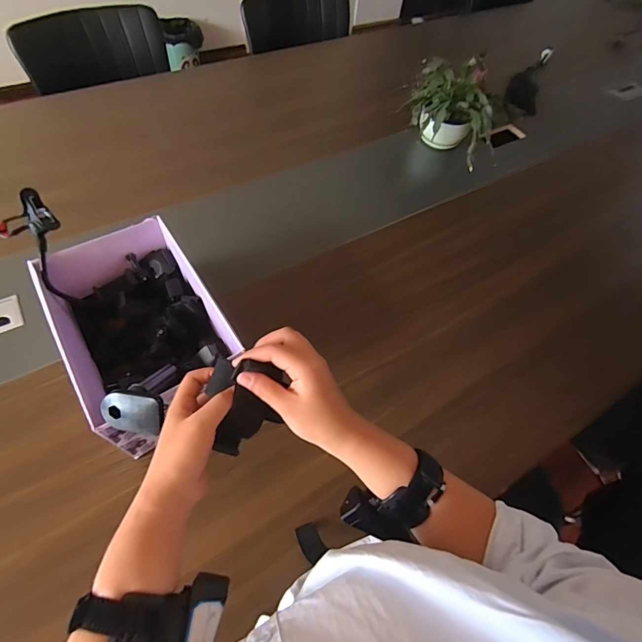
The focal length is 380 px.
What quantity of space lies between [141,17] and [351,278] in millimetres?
1147

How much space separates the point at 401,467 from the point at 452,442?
0.38 m

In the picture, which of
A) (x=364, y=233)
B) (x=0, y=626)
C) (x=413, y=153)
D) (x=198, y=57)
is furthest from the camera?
(x=198, y=57)

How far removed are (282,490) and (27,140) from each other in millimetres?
1328

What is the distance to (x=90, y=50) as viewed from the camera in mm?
1197

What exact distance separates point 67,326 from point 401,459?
54.9 cm

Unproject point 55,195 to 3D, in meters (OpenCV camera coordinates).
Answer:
(-0.954, -0.453, 1.380)

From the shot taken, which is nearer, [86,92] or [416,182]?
[416,182]

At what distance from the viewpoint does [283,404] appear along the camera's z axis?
13.38 inches

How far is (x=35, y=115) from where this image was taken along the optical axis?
1210 mm

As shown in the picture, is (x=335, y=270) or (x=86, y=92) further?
(x=86, y=92)

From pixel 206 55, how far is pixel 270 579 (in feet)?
8.30

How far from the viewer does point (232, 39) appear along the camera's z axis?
2.11 metres

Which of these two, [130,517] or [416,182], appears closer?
[130,517]

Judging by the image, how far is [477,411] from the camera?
662 mm

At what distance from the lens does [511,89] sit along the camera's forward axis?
1.22m

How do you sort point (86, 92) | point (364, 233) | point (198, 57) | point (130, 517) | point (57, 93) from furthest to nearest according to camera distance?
1. point (198, 57)
2. point (86, 92)
3. point (57, 93)
4. point (364, 233)
5. point (130, 517)

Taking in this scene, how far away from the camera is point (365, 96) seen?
2.00 metres

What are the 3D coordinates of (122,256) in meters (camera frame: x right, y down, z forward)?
(-0.355, -0.115, 0.687)

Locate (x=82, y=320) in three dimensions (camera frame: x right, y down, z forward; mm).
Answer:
(-411, -1, 662)

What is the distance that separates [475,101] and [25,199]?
959 millimetres

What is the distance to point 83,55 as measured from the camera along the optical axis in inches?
47.01

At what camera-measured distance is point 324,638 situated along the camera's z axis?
22.9 centimetres
